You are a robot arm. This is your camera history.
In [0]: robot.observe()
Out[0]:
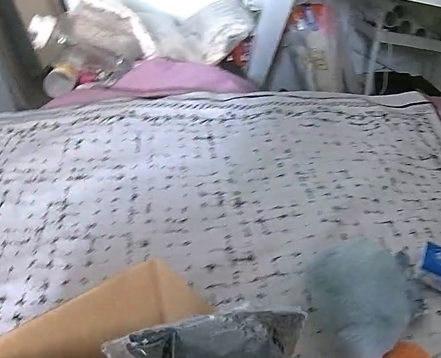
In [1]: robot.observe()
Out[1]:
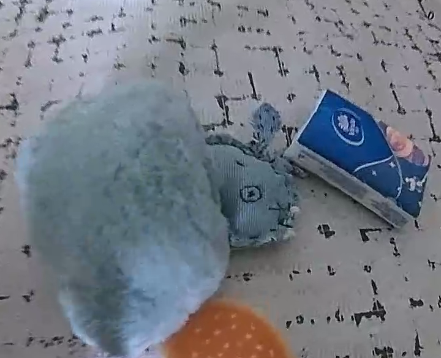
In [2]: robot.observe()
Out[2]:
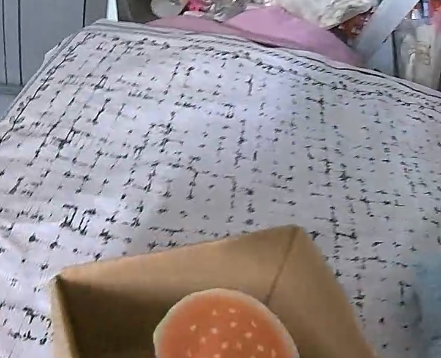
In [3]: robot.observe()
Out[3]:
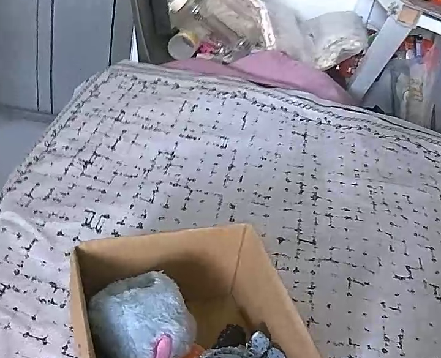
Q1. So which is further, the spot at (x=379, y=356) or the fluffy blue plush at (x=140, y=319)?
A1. spot at (x=379, y=356)

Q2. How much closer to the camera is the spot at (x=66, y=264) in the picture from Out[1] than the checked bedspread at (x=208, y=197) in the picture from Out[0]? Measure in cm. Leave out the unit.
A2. 38.3

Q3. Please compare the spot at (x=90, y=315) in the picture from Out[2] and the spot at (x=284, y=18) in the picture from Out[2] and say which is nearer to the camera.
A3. spot at (x=90, y=315) in the picture from Out[2]

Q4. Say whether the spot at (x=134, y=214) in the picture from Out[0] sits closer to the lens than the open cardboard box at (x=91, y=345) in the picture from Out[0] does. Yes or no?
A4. No

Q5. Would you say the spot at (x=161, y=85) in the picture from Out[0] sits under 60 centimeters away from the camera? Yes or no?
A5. No

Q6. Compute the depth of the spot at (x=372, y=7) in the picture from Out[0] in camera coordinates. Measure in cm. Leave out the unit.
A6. 110.3

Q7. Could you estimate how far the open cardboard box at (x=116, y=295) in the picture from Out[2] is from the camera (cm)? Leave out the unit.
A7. 25.3

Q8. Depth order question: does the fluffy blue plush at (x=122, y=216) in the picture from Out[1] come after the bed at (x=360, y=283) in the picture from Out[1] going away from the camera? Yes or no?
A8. No

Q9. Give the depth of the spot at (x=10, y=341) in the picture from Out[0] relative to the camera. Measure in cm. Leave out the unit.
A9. 24.4

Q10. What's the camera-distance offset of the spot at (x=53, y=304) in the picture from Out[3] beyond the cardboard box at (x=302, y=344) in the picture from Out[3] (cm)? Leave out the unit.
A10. 9.5

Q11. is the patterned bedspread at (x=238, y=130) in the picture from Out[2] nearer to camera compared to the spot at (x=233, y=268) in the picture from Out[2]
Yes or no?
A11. No

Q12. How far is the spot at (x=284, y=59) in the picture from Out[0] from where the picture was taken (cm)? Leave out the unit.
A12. 116.4

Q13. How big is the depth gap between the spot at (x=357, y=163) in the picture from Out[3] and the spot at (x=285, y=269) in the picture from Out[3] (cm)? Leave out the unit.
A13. 19.6

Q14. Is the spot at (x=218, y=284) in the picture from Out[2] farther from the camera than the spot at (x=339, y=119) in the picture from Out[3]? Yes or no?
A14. No

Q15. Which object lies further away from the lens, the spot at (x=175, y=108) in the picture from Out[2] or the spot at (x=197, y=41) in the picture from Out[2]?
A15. spot at (x=197, y=41) in the picture from Out[2]

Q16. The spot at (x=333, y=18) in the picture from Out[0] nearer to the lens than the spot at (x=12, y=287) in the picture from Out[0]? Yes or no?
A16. No

